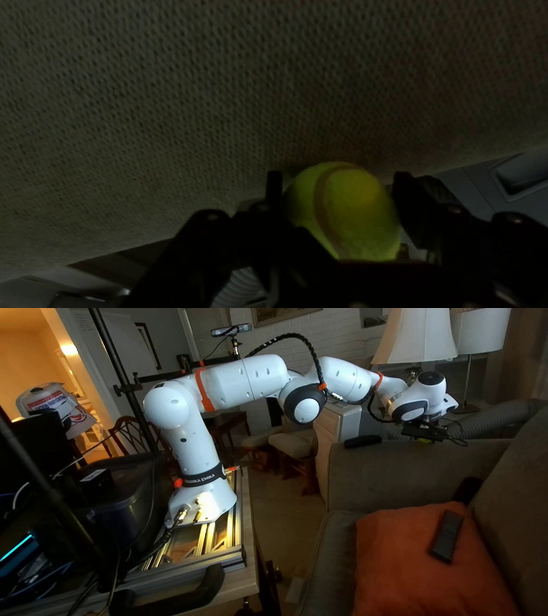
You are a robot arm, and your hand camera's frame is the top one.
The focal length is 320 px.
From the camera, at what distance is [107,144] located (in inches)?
5.89

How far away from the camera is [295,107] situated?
0.14 m

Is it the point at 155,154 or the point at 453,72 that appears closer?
the point at 453,72

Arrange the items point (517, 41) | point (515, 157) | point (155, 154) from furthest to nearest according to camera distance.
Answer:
point (515, 157)
point (155, 154)
point (517, 41)

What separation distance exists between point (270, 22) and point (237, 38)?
0.045ft

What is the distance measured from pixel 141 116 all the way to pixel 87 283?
851mm

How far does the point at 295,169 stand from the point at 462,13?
0.10 m

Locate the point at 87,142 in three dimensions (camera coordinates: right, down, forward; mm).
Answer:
(-86, -5, 149)

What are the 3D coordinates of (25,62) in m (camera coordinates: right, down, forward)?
(-0.099, -0.037, 0.129)

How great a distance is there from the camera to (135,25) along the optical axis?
120 millimetres

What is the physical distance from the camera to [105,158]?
155 millimetres

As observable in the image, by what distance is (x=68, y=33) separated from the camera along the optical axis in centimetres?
12.3

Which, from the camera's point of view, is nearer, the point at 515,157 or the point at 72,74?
the point at 72,74

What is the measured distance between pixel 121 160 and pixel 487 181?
0.44 metres

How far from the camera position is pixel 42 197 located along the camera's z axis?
0.561ft

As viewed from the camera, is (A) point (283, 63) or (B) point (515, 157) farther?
(B) point (515, 157)

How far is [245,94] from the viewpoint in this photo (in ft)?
0.44

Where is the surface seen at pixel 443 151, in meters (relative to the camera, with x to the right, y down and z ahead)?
(0.094, -0.001, 0.177)

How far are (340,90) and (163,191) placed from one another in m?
0.11

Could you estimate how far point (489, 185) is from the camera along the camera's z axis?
0.41 metres

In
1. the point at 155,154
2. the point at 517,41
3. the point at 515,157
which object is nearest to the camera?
the point at 517,41

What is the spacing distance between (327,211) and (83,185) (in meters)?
0.12

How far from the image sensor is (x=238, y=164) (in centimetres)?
16.3
